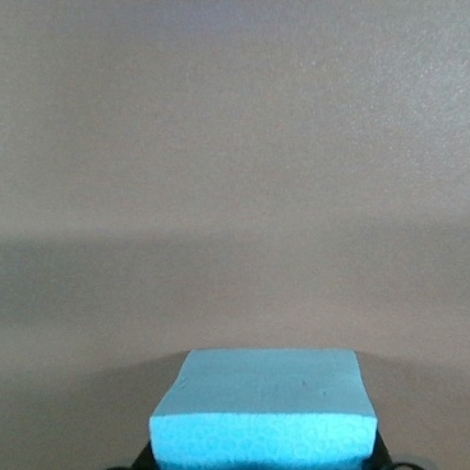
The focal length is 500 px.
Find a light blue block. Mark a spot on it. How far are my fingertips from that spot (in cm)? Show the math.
Where the fingertips would meet: pixel (270, 425), depth ≈ 16.4 cm
Light blue block: pixel (262, 434), depth ≈ 12.2 cm
Ahead = object depth − fingertip depth = 12.2 − 16.4 = -4.2 cm
Right of the fingertips ≈ 0.1 cm
Down from the fingertips ≈ -1.3 cm
Total distance = √(ahead² + right² + down²) = √((-4.2)² + 0.1² + (-1.3)²) = 4.4 cm
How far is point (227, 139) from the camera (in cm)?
16.9
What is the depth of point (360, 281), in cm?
17.6
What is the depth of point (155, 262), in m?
0.175
